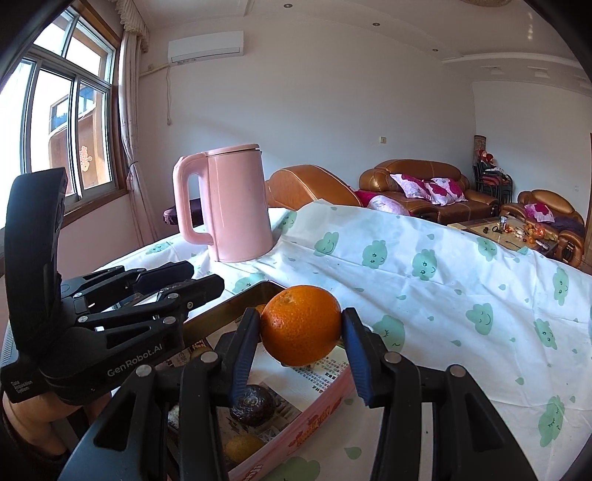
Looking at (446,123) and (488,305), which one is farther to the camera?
(446,123)

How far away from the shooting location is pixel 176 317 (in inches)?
4.05

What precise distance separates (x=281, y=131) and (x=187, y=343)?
95.62 inches

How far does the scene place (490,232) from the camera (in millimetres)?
1277

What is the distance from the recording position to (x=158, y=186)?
197.3cm

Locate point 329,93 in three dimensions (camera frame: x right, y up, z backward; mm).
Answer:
(359, 1869, -2137)

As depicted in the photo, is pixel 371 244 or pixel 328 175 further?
pixel 328 175

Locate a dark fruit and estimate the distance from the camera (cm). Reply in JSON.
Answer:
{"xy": [252, 405], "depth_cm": 14.2}

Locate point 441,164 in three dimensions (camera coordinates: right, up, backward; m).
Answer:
(2.115, 1.345, -2.700)

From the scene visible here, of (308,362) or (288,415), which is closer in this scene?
(308,362)

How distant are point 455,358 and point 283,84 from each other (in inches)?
105.37

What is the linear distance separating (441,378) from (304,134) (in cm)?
259.4

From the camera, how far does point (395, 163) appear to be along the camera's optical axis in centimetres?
250.7

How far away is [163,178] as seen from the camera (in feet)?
6.447

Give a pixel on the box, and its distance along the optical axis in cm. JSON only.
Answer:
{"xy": [318, 414], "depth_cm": 13.1}

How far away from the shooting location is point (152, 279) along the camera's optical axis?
6.04 inches

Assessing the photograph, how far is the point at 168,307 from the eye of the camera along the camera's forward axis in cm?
11.2

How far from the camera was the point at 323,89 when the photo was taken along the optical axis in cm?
209.5

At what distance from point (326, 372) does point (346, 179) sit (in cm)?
267.9
